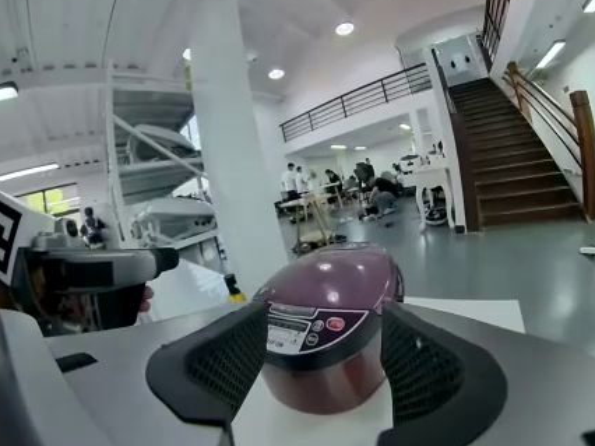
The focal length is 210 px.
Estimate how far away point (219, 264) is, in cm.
311.1
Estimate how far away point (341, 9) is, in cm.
510.3
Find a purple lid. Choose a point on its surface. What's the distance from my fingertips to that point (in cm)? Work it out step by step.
Where the fingertips would meet: pixel (306, 300), depth ≈ 10.7 cm
Purple lid: pixel (354, 276), depth ≈ 34.6 cm
Ahead = object depth - fingertip depth = 34.6 - 10.7 = 23.9 cm
Right of the fingertips ≈ 6.6 cm
Down from the fingertips ≈ 7.4 cm
Straight-line distance = sqrt(ahead^2 + right^2 + down^2) = sqrt(23.9^2 + 6.6^2 + 7.4^2) = 25.9 cm
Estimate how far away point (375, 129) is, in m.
6.88
